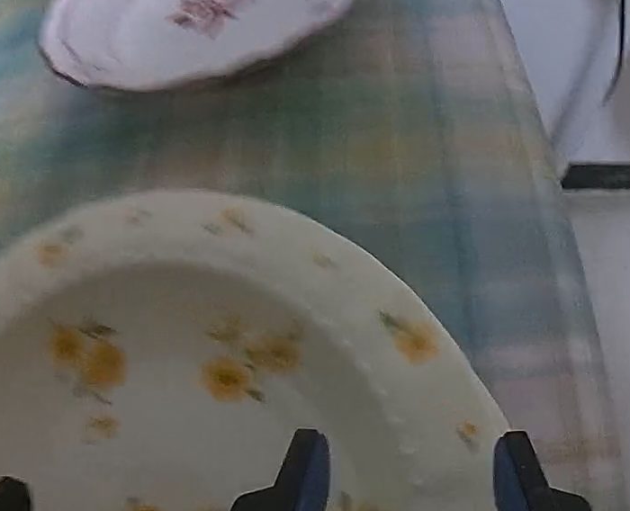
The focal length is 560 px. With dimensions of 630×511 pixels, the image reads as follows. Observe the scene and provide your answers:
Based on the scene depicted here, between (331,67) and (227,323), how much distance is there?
14.4 cm

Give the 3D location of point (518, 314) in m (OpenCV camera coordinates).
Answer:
(0.071, 0.020, 0.185)

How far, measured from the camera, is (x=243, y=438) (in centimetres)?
16.3

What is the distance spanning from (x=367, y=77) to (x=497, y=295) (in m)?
0.12

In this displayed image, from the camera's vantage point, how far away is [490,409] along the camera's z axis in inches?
5.24

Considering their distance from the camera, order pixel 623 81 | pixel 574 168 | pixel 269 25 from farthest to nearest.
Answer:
pixel 574 168
pixel 623 81
pixel 269 25

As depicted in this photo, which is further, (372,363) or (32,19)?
(32,19)

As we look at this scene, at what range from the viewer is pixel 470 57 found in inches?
9.82

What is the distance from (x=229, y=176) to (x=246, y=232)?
6.9 cm

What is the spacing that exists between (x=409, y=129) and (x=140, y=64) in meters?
0.15

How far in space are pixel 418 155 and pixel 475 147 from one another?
0.03 metres

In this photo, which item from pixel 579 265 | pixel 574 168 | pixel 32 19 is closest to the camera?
pixel 579 265

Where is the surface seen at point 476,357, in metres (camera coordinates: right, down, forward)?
(0.054, 0.034, 0.180)

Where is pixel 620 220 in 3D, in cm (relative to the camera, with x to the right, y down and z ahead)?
(60.6, -8.0, 99.2)

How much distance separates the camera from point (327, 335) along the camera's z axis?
0.15 m

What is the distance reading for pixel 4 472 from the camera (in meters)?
0.16

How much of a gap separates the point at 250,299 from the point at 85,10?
21.8 cm

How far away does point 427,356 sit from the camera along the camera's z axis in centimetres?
14.3

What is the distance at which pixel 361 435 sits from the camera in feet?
0.48

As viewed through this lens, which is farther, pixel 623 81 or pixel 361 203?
pixel 623 81

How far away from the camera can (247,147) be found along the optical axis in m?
0.23

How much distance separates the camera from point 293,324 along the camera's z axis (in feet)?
0.52

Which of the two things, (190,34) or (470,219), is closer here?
(470,219)
